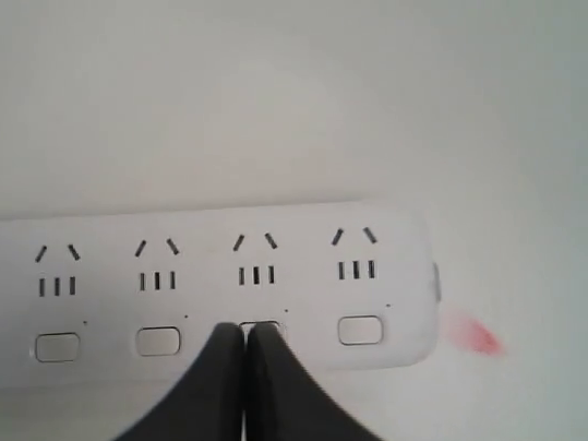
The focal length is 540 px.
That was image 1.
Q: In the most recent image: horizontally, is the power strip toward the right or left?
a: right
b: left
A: b
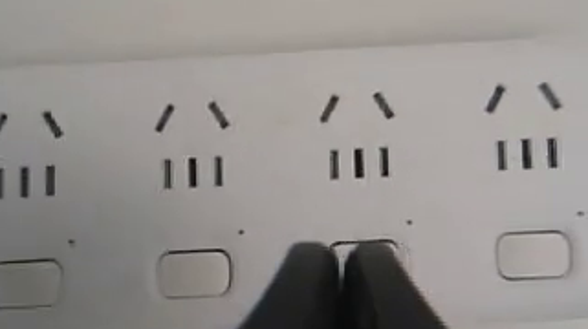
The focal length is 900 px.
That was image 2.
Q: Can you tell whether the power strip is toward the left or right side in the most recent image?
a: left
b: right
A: a
